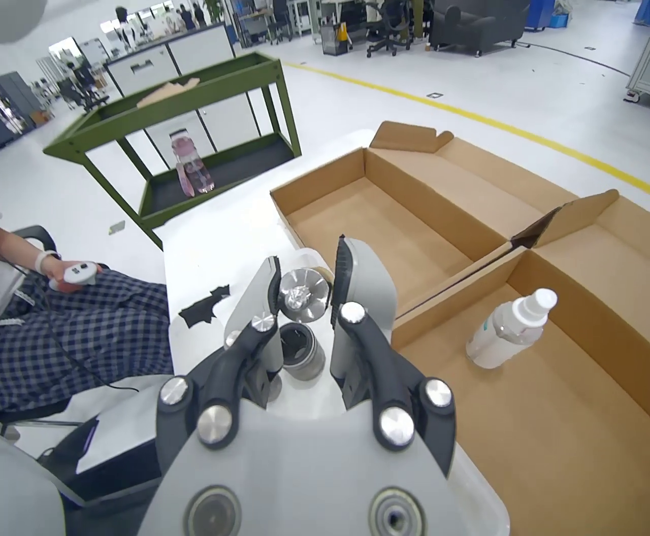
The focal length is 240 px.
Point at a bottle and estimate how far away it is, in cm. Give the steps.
Pixel: (515, 324)
Edges: (499, 305), (526, 347)
Size in the image = sqrt((526 - 499)**2 + (347 - 305)**2) = 50 px
Real size ~ 4.1 cm
Depth = focal length * real size / size in the image = 240 * 4.1 / 50 = 19.7 cm
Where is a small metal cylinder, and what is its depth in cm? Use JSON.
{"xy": [310, 360], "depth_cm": 25.8}
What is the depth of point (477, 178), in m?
0.468
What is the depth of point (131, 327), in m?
0.518
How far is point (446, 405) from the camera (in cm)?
6.6
